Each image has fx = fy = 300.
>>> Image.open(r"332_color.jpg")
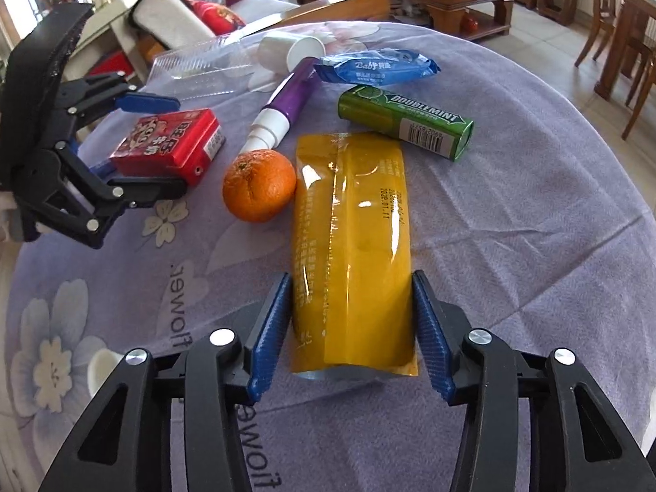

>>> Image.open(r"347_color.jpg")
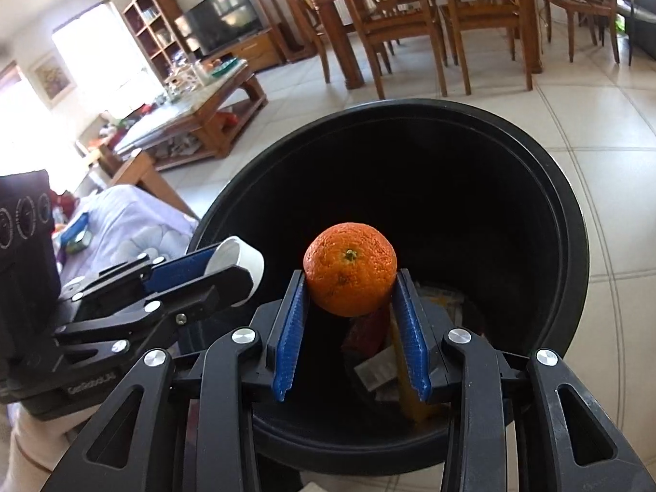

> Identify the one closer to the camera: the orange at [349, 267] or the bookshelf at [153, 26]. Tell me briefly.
Looks like the orange.
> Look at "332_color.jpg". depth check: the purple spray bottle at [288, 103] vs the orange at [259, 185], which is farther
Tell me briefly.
The purple spray bottle is further.
